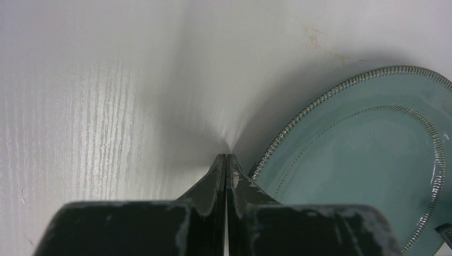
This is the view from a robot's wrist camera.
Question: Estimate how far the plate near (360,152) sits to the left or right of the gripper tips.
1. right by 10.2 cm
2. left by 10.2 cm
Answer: 1.

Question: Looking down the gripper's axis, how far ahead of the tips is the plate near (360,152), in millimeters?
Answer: 16 mm

